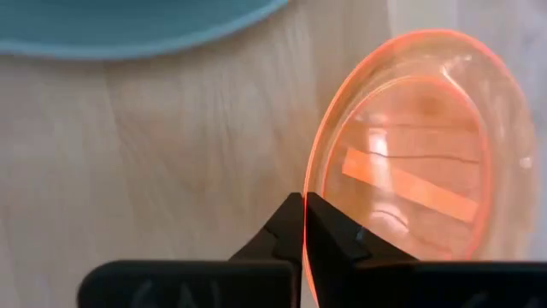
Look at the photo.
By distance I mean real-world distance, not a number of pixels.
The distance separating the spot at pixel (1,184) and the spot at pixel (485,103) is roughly 24 centimetres.
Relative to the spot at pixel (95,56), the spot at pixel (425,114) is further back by 5 centimetres.
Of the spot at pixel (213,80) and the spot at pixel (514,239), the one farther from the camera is the spot at pixel (514,239).
